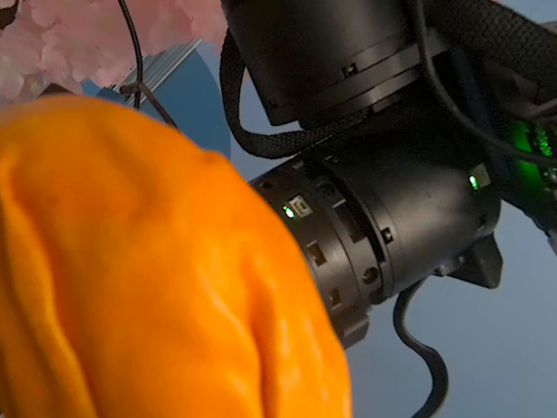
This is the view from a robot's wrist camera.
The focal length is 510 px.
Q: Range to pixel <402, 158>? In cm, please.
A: 16.8 centimetres, roughly.
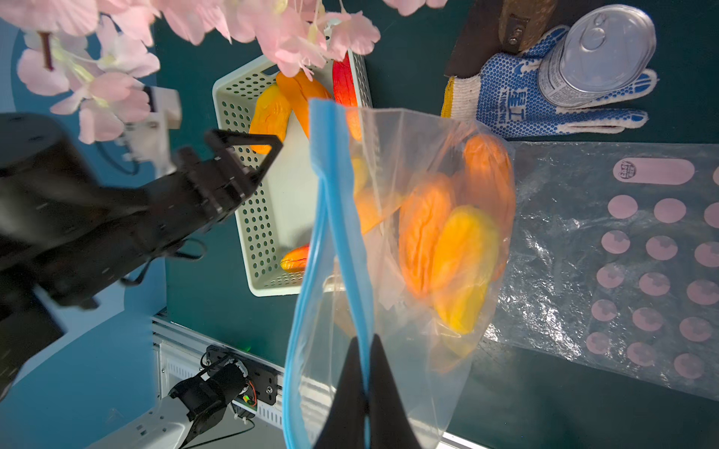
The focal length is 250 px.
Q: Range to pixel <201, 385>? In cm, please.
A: 47.7 centimetres, roughly.
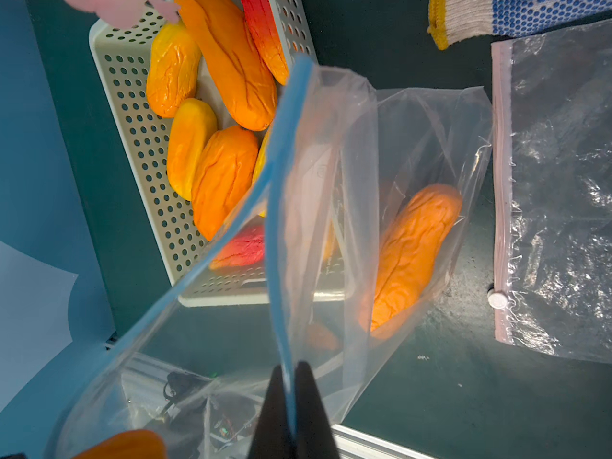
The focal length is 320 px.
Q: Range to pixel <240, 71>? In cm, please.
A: 29.7 centimetres, roughly.
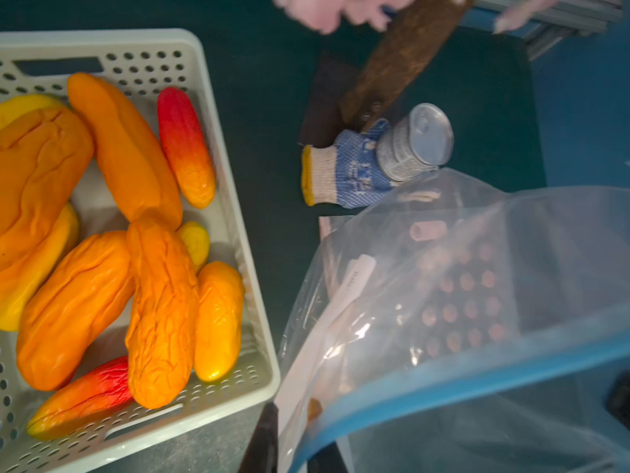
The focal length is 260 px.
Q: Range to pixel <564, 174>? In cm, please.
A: 50.7 centimetres, roughly.
